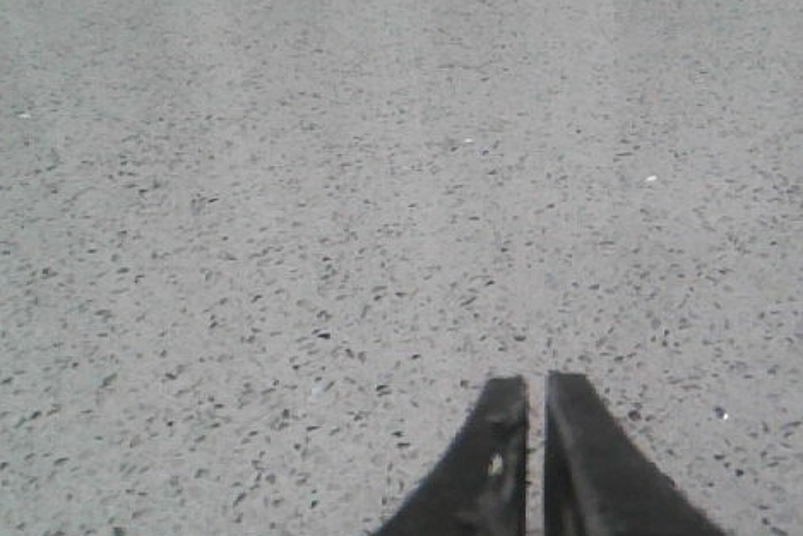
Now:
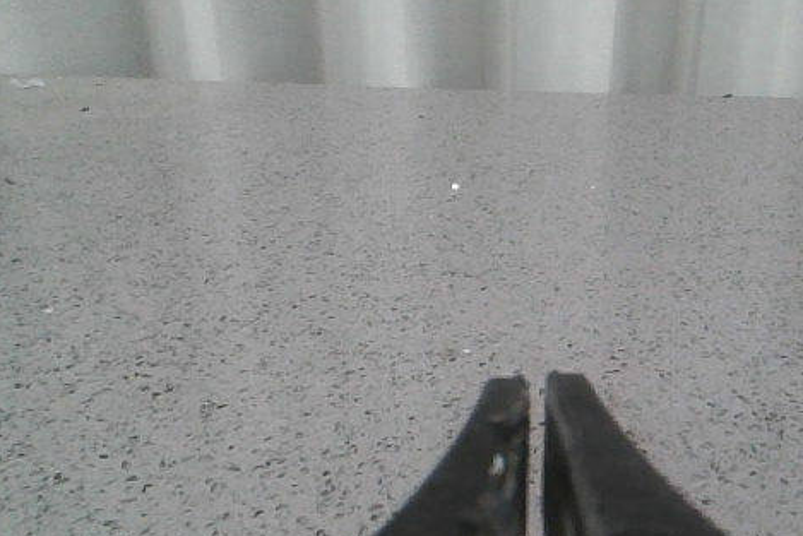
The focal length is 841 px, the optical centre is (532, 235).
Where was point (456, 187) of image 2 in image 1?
out of view
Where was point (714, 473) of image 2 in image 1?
[733, 245]
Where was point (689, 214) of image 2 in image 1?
out of view
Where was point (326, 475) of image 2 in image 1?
[326, 260]
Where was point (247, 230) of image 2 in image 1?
[230, 30]
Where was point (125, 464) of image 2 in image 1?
[116, 257]
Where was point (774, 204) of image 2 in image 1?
out of view
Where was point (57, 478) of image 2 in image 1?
[46, 272]
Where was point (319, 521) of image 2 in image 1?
[321, 303]
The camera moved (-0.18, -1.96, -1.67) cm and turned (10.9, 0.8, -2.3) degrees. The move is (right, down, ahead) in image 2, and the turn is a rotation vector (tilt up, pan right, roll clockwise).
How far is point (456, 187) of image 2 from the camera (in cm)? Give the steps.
Same point in image 1: out of view, so can't triangulate
Depth ≈ 44.3 cm
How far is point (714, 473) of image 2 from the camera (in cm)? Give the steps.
Same point in image 1: (733, 245)
Lens distortion: small
With the camera's turn undone = (733, 245) rotated by (-10.9, -0.8, 2.3) degrees = (721, 415)
Shift in y = 415 - 473 = -58 px
Pixels from centre = 415 - 235 = 180 px
Depth = (focal length * move down - pixels from centre * move ahead) / shift = (841 * (-1.96) - 180 * (-1.67)) / (-58) = (-1648.36 - (-300.6)) / (-58) = -1347.76 / (-58) = 23.2 cm
